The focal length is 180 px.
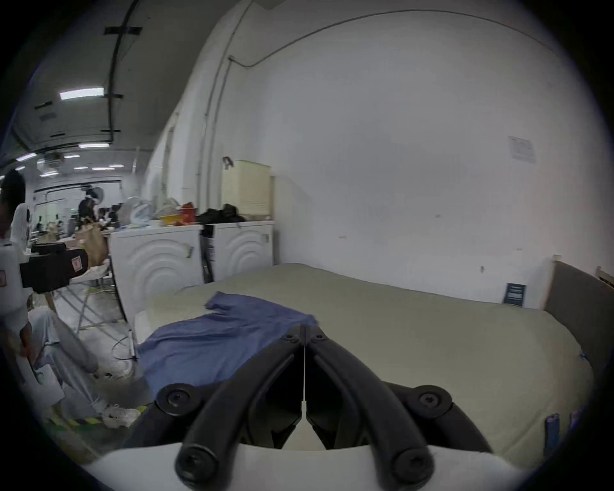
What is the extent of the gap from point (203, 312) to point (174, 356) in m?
0.277

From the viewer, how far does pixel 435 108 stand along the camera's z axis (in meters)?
0.759

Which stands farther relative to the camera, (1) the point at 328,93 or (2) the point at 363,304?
(1) the point at 328,93

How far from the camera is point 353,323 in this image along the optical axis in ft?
2.139

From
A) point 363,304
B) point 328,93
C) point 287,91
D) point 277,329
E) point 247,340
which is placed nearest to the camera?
point 247,340

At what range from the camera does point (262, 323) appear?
611 mm

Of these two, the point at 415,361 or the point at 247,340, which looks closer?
the point at 415,361

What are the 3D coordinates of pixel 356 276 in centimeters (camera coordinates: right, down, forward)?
(35.8, 21.8, 126.6)

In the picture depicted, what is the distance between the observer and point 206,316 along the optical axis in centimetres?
60.8

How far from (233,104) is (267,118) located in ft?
2.493

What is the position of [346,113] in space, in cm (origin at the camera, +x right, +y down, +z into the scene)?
(30.2, -100.3, 112.4)

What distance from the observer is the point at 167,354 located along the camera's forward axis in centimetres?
37.2

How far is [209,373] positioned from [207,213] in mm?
1137

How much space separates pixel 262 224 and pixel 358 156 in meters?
0.893

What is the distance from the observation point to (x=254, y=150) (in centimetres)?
172.8

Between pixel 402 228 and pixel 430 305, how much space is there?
506 mm

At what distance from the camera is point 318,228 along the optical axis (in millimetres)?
1404

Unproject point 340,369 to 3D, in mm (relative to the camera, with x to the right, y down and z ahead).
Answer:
(14, 51, 63)

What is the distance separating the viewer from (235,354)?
44.7 centimetres

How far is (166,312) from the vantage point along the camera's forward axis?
59.7 cm

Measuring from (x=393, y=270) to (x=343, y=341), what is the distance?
740mm

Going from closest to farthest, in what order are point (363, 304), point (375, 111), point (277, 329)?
1. point (277, 329)
2. point (363, 304)
3. point (375, 111)

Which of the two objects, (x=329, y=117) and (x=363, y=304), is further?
(x=329, y=117)
